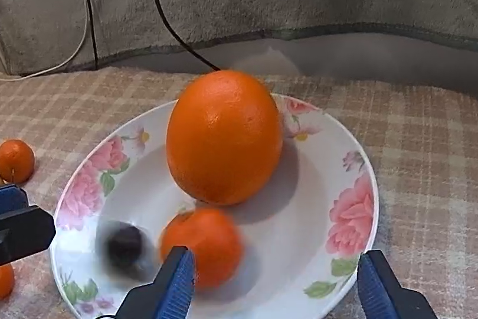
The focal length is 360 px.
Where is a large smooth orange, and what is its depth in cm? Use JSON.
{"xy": [223, 133], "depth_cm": 17.5}
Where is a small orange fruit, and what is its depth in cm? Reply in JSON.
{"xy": [210, 234], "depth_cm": 15.3}
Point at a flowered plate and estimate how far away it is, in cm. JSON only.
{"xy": [308, 227], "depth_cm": 18.7}
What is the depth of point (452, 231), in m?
0.19
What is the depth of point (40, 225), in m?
0.12
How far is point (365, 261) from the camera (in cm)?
11.0
